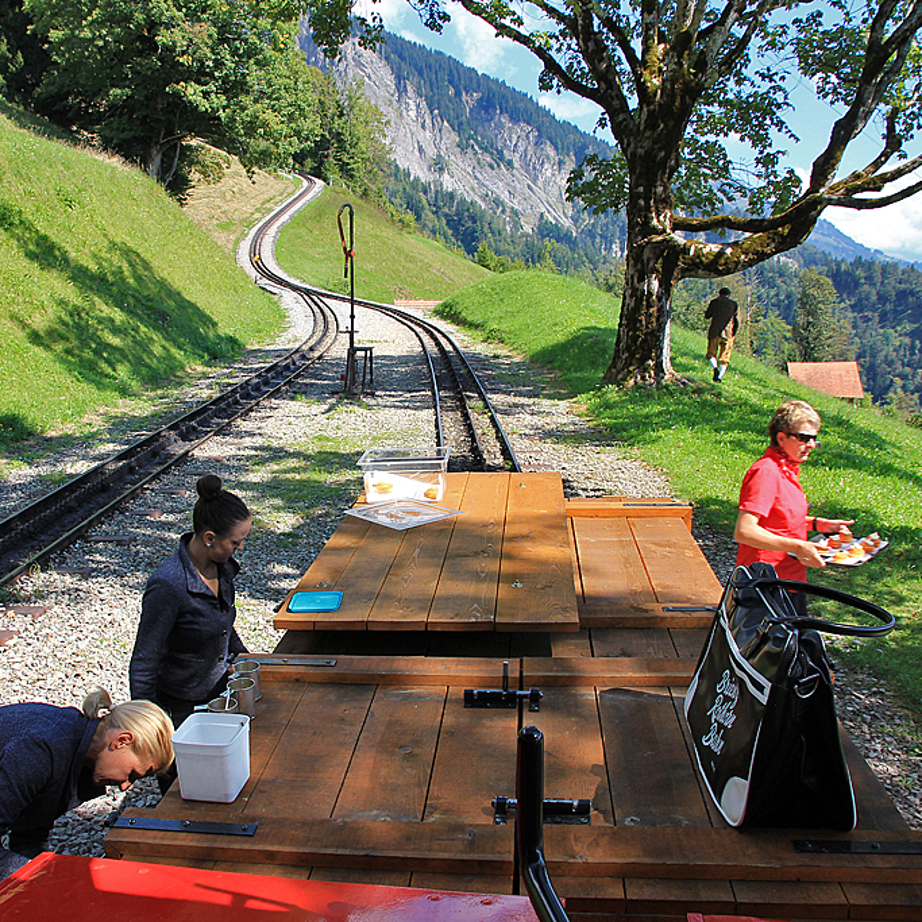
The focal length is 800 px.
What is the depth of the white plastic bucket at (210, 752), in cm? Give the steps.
Edge pixels: (210, 712), (210, 801)
Physical span ~ 28.5 cm
Span in pixels = 801 - 712 = 89 px
Depth = focal length * physical span / span in pixels = 800 * 28.5 / 89 = 256.2 cm
